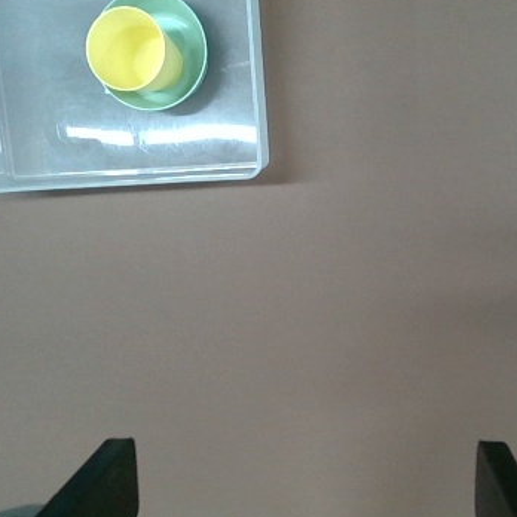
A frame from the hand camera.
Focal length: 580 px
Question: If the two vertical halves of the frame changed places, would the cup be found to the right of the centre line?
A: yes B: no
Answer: A

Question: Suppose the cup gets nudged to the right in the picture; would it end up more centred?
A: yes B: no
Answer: A

